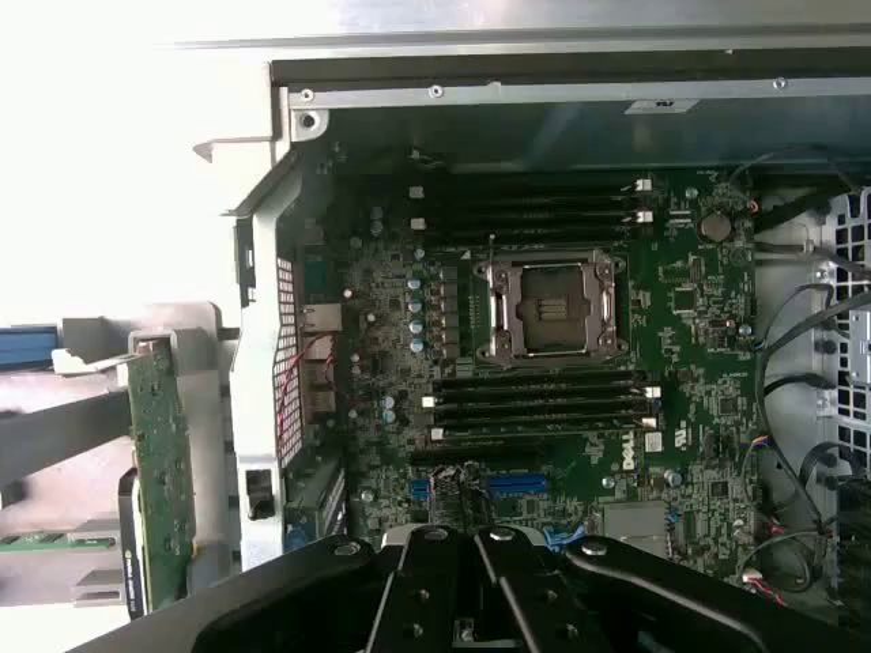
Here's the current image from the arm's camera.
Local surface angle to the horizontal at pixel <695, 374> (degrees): 5
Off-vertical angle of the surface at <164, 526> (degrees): 0
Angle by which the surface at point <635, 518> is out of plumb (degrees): 87
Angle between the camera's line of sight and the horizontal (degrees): 89
